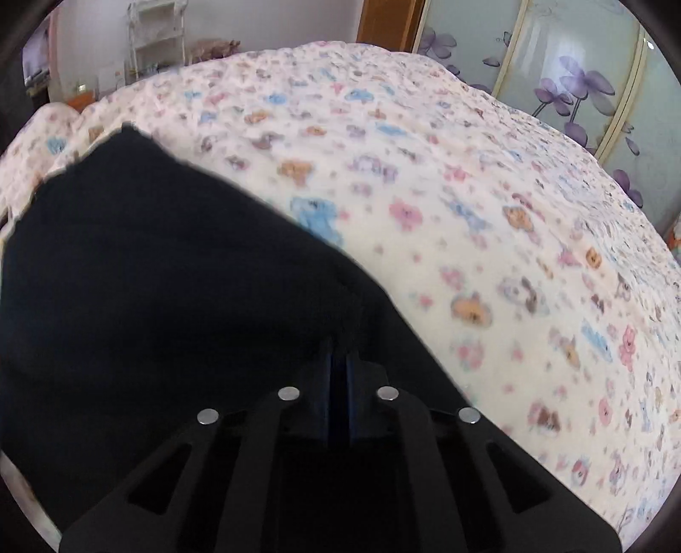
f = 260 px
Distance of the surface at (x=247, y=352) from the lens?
Around 11.0 cm

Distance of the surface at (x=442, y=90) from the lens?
Around 47.0 cm

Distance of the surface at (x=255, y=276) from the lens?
Around 12.4 cm

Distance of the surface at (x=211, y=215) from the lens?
Around 13.7 cm

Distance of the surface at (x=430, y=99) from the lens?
Around 40.5 cm

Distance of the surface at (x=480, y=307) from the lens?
Around 14.2 cm

